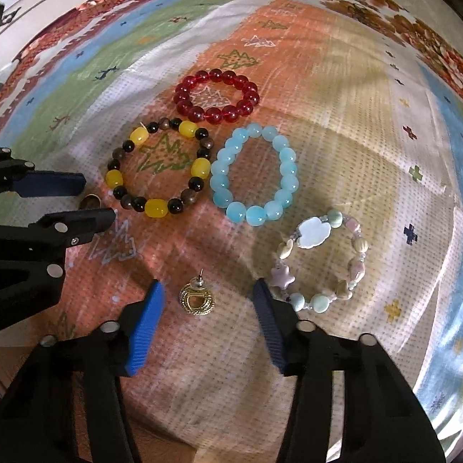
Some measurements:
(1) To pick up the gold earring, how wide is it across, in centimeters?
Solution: 1.9
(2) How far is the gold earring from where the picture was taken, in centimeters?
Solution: 11.7
